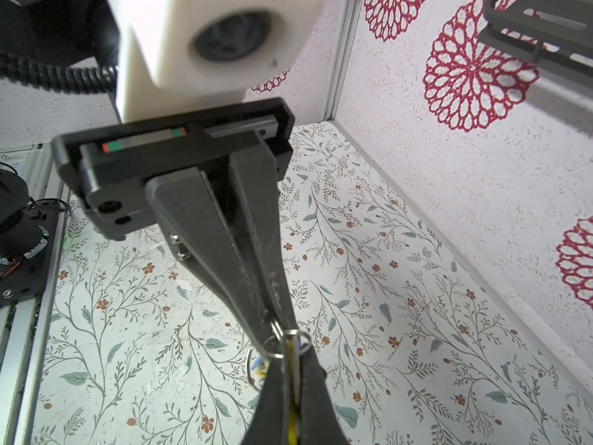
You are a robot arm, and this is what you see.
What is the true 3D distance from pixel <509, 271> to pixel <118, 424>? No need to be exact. As the crow flies, pixel <509, 271> to pixel <118, 424> is 67 cm.
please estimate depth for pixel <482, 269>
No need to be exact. Pixel <482, 269> is at a depth of 52 cm.
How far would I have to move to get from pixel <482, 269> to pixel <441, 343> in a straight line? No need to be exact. The straight-line distance between pixel <482, 269> and pixel <441, 343> is 21 cm.
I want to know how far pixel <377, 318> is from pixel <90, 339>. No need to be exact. Straight-line distance, pixel <377, 318> to pixel <90, 339>: 44 cm.
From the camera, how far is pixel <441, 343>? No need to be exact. Pixel <441, 343> is at a depth of 41 cm.
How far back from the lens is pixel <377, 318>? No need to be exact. The distance from the camera to pixel <377, 318> comes out to 43 cm.
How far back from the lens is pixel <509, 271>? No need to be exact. The distance between the lens and pixel <509, 271> is 48 cm.
